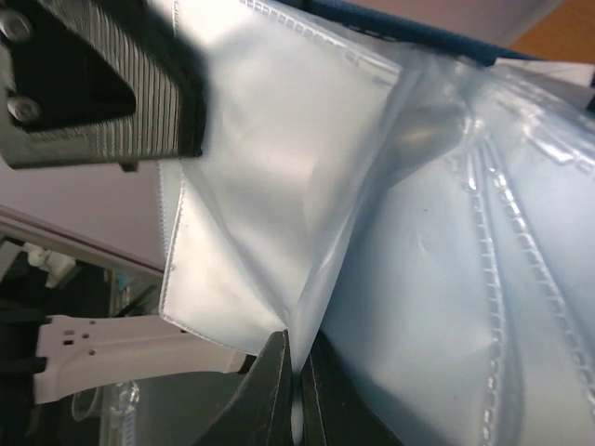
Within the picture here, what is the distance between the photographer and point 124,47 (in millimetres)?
77

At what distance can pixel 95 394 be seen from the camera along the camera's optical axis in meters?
0.69

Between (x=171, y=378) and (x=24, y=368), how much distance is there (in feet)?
1.42

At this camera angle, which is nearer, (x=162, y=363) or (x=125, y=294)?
(x=162, y=363)

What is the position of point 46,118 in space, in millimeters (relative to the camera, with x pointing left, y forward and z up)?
(74, 107, 30)

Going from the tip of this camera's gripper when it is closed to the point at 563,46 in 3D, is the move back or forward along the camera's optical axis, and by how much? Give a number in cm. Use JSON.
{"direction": "forward", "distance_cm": 38.3}

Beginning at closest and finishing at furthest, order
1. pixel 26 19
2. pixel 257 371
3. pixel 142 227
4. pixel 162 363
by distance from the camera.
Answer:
pixel 257 371 < pixel 26 19 < pixel 162 363 < pixel 142 227

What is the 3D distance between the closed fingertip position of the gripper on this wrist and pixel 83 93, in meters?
0.10

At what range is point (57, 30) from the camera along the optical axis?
10.0 cm

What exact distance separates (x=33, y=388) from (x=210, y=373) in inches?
14.28

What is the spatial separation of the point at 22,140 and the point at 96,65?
0.100 ft

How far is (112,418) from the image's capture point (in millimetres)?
752

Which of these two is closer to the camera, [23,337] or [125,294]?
[23,337]

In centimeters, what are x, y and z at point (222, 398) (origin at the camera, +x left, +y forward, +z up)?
(11.8, 59.3, -29.0)

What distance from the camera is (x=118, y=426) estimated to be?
73.2 cm

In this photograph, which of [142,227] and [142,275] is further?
[142,275]

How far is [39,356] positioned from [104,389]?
19.15 inches

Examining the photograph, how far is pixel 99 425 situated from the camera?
0.78 metres

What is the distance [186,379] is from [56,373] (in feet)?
1.28

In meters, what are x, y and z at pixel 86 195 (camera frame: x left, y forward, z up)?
(0.354, 0.618, 0.042)

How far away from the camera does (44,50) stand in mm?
101

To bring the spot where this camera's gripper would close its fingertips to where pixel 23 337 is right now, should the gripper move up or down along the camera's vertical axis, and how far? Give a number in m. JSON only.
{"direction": "down", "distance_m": 0.071}

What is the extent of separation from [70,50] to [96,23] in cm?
3.3

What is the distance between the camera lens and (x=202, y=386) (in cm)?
63.3

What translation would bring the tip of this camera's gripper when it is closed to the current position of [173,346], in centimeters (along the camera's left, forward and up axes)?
(12.3, 27.0, -9.2)

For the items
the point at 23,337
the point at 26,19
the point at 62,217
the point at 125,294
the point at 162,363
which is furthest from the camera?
the point at 125,294

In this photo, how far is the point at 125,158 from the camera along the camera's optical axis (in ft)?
0.29
